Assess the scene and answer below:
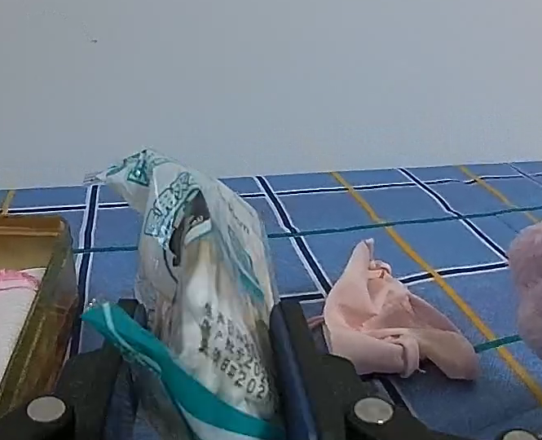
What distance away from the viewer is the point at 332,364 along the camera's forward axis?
9.8 cm

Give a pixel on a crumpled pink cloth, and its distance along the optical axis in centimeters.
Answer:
(391, 325), 27.4 centimeters

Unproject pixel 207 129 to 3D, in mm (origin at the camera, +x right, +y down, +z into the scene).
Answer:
(-58, -82, 451)

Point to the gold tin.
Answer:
(45, 325)

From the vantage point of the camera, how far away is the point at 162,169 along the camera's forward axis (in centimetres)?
12.2

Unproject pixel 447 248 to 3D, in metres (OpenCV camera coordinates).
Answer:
(0.142, 0.024, 0.385)

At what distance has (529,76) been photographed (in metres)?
0.494

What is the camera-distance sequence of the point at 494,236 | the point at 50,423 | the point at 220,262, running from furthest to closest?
1. the point at 494,236
2. the point at 220,262
3. the point at 50,423

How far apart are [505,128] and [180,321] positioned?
52.0 cm

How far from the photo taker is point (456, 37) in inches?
18.42

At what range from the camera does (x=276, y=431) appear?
0.317 feet

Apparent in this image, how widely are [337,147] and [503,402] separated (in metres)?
0.314

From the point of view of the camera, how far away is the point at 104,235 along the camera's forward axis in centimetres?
36.3

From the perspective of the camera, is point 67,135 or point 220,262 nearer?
point 220,262

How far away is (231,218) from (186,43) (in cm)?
33.3

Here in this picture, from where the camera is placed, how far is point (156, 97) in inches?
16.73

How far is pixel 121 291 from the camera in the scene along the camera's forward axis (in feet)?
0.989

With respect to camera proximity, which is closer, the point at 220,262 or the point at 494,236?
the point at 220,262

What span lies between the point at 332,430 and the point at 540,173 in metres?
0.547
